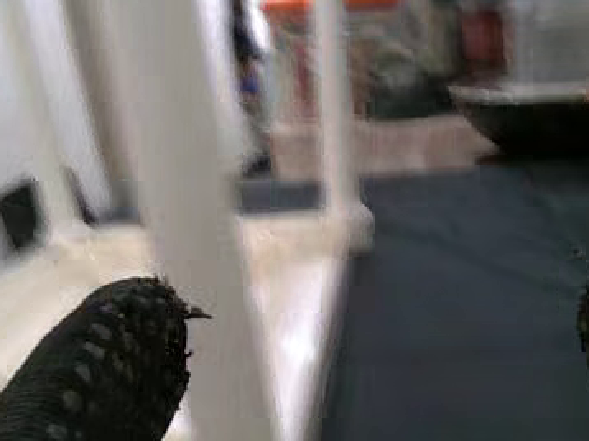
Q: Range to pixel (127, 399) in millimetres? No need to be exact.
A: 78
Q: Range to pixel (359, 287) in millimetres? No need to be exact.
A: 610
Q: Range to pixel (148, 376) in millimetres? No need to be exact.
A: 86
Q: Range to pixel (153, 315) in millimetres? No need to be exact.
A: 91
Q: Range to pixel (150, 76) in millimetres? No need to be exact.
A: 185
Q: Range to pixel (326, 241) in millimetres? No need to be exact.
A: 677
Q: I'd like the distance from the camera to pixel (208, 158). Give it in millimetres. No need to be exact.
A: 198
